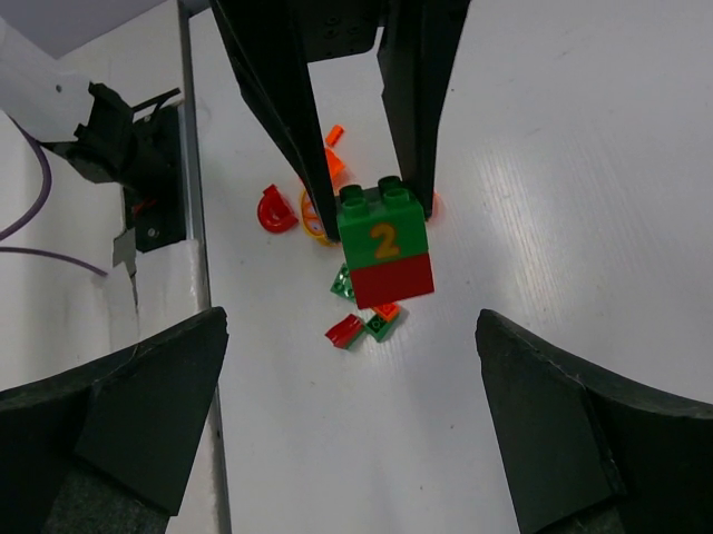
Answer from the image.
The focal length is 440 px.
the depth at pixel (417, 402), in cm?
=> 39.4 centimetres.
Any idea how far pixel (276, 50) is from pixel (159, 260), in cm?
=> 46.4 centimetres.
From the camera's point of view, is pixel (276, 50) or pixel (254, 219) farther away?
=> Pixel (254, 219).
